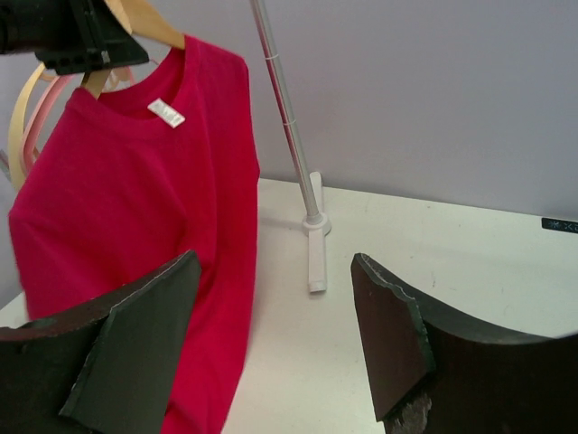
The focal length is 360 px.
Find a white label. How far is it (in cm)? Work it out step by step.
Location: (159, 108)
Edge pixels: (153, 103), (180, 123)
Apparent size = √((180 − 153)² + (123 − 103)²) = 34 px
Physical size ≈ 3.9 cm
Distance from the camera = focal length × physical size ÷ apparent size = 360 × 3.9 ÷ 34 = 41.3 cm
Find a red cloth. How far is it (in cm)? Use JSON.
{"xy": [125, 192], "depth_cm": 38.7}
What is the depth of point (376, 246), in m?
0.704
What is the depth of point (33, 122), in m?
0.451
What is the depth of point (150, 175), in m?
0.406
